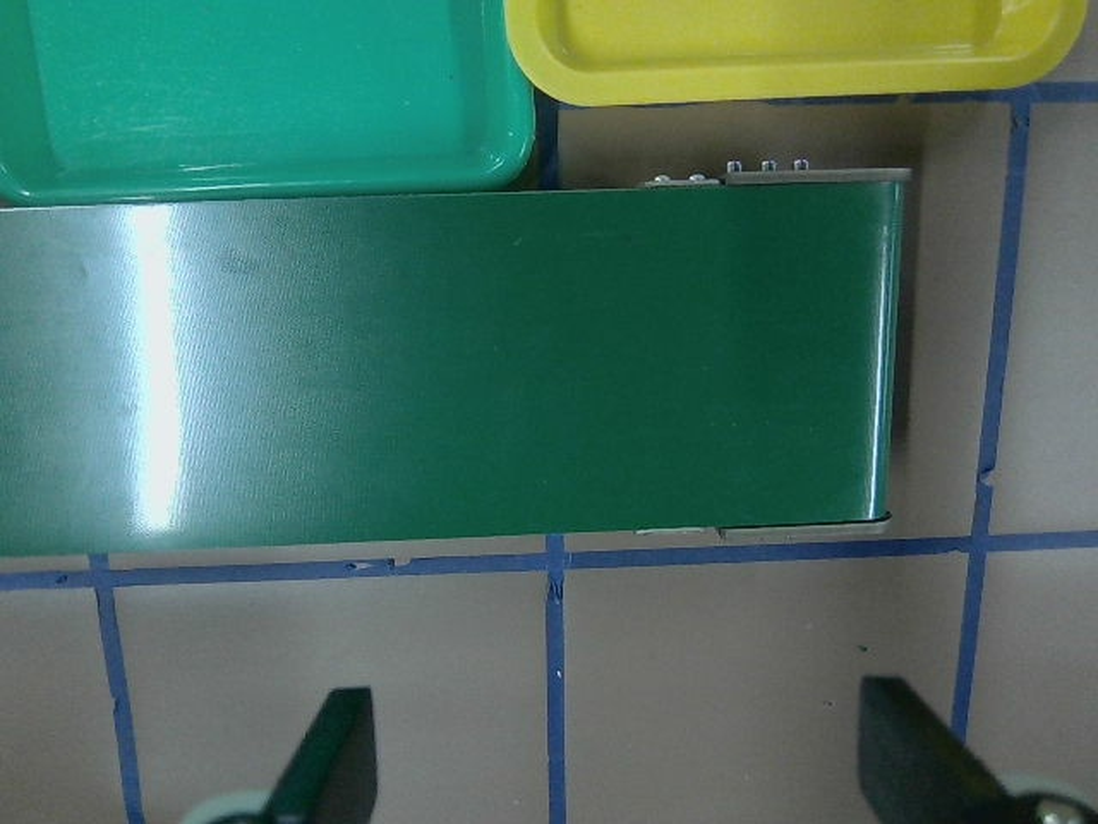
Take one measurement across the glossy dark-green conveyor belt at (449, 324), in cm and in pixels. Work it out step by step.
True span ~ 14.6 cm
Edge pixels: (445, 196), (457, 534)
Span in pixels = sqrt((457 - 445)**2 + (534 - 196)**2) = 338 px
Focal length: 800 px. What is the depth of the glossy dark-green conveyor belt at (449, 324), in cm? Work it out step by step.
Depth = focal length * true span / span in pixels = 800 * 14.6 / 338 = 34.6 cm
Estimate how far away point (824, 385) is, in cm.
34.9
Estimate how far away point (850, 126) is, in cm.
39.3
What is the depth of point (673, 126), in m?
0.39
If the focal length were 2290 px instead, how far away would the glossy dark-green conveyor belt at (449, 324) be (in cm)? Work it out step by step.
Depth = focal length * true span / span in pixels = 2290 * 14.6 / 338 = 98.9 cm
